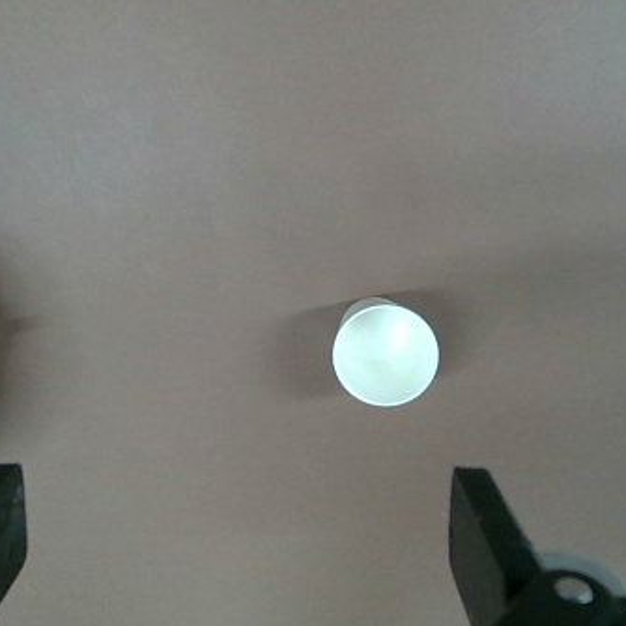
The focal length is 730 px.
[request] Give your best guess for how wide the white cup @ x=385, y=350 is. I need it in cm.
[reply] 7.8 centimetres
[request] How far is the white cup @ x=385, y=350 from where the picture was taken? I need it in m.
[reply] 0.555 metres
